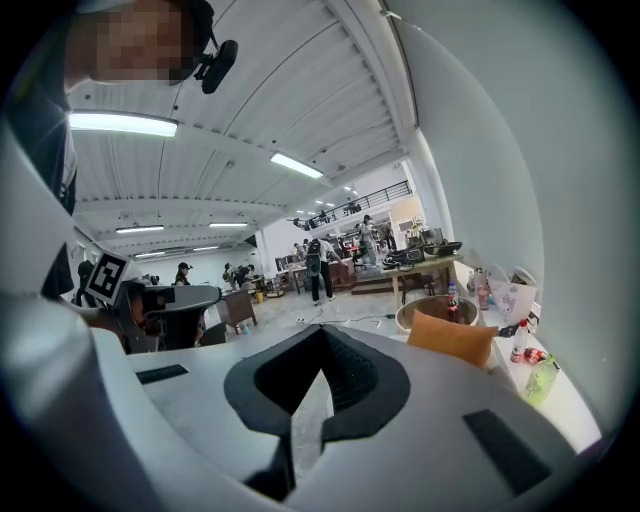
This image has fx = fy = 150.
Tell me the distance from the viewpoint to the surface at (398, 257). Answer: The surface at (398, 257) sits about 4.8 ft away.
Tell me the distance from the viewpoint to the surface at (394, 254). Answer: Around 5.1 ft.
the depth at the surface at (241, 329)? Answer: The surface at (241, 329) sits about 7.7 ft away.
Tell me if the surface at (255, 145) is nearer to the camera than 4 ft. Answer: No
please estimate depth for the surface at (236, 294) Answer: The surface at (236, 294) sits about 8.3 ft away.
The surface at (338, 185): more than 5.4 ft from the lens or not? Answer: Yes
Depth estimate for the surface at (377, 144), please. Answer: Somewhere near 8.1 ft.
